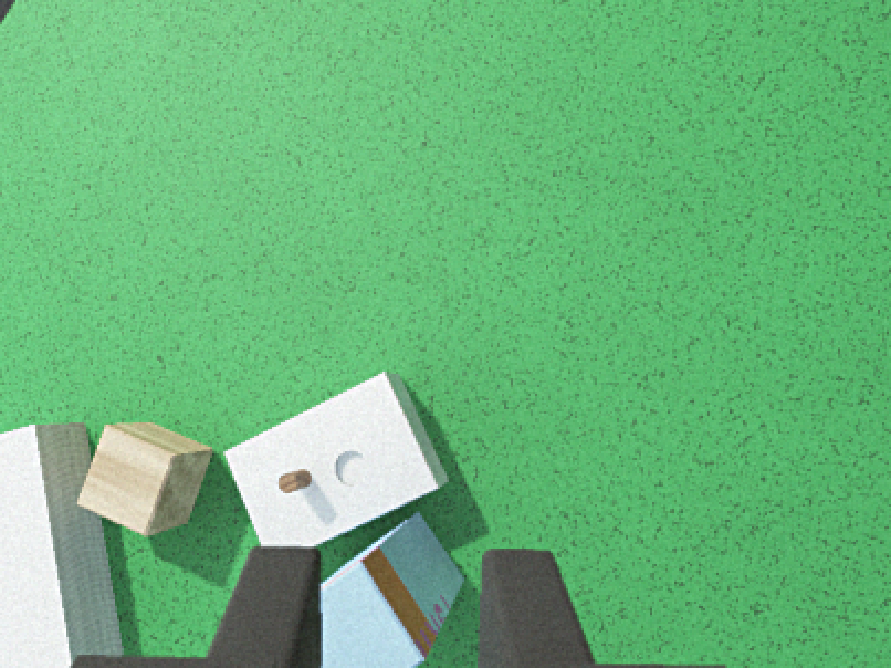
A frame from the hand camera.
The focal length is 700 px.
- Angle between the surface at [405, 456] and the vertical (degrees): 89 deg
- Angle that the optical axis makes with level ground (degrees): 80 deg
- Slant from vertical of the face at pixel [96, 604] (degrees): 0 deg
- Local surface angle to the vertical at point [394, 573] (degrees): 0 deg
